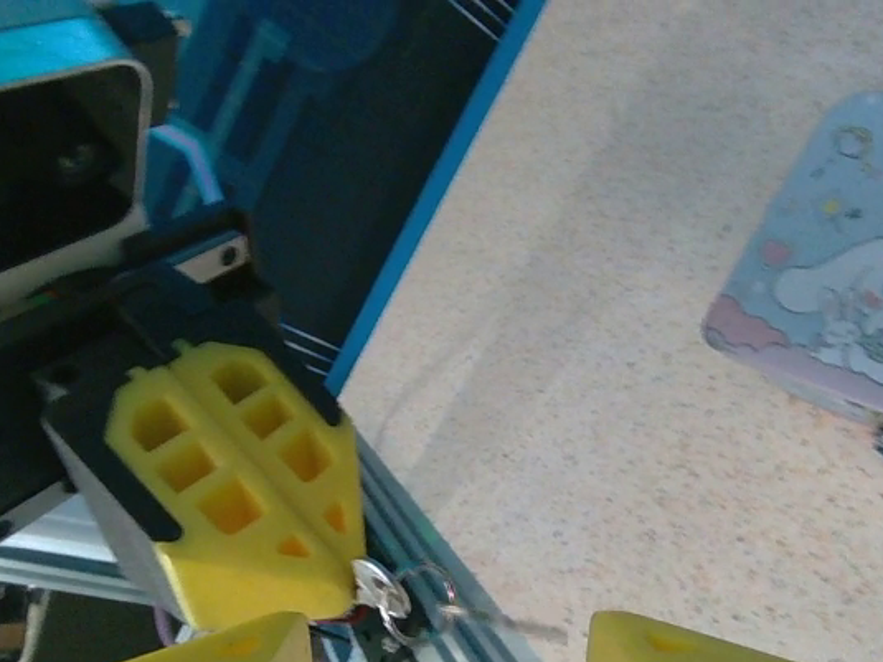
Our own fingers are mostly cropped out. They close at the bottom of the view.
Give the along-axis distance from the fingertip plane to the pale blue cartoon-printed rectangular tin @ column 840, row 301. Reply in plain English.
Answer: Around 18.5 cm to go.
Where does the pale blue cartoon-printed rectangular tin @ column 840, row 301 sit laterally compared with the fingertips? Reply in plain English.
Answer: About 16.2 cm to the right.
